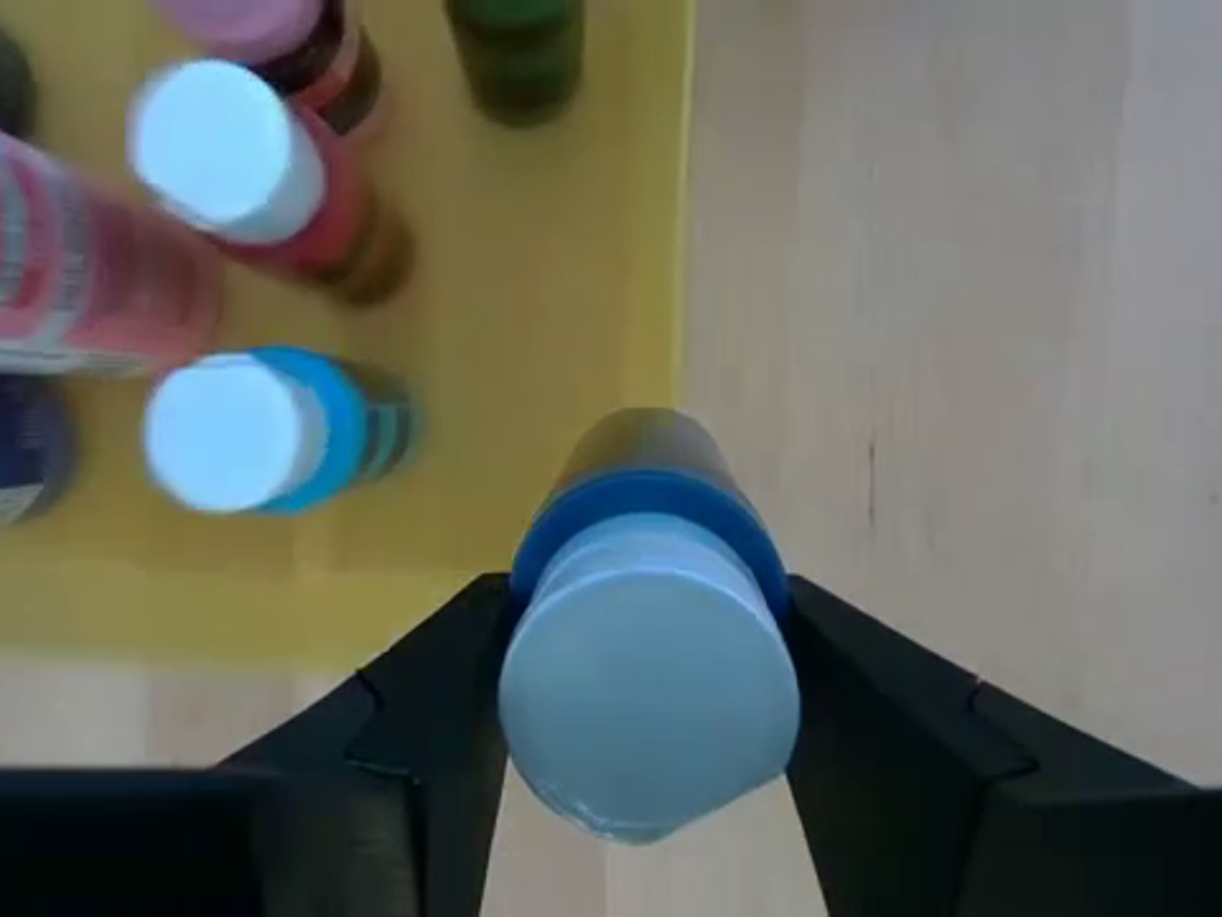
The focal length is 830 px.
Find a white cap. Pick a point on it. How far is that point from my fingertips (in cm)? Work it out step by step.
Where the fingertips would meet: pixel (636, 610), depth ≈ 11.0 cm
White cap: pixel (222, 149), depth ≈ 13.9 cm
Forward = object depth - fingertip depth = 13.9 - 11.0 = 2.9 cm
Right of the fingertips ≈ -6.7 cm
Down from the fingertips ≈ -7.3 cm
Distance = √(forward² + right² + down²) = √(2.9² + (-6.7)² + (-7.3)²) = 10.3 cm
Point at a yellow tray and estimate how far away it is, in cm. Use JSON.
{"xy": [528, 334], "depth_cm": 23.9}
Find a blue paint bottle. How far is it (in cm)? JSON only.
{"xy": [278, 421], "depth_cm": 13.9}
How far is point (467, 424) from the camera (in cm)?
24.1
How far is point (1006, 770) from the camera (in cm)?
5.9
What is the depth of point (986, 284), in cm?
23.8
